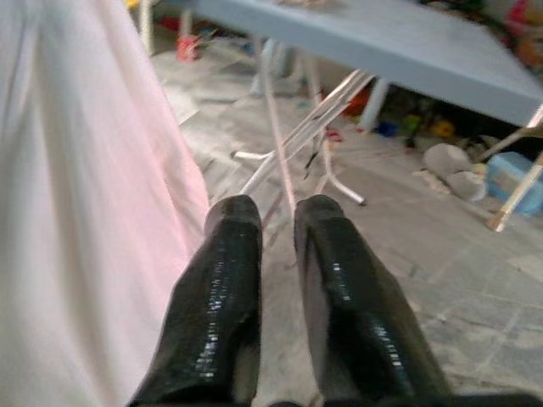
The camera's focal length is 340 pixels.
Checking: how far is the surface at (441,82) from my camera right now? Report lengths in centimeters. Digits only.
50.5

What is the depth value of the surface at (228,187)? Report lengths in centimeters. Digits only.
134.4

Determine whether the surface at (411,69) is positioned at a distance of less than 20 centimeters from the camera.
nope

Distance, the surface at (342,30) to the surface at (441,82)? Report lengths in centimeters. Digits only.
16.6

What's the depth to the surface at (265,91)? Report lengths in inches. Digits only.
32.0

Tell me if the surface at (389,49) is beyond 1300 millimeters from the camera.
nope

